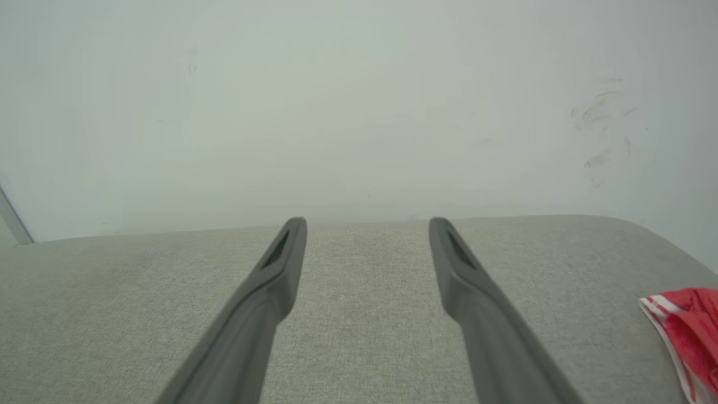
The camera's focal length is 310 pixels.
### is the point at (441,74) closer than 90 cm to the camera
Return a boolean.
True

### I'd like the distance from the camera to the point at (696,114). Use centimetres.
About 50.9 cm

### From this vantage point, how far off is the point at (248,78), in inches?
About 22.7 in

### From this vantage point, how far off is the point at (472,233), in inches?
About 16.1 in

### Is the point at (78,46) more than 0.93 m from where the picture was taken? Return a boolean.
False

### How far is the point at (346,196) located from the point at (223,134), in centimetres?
About 27.8 cm

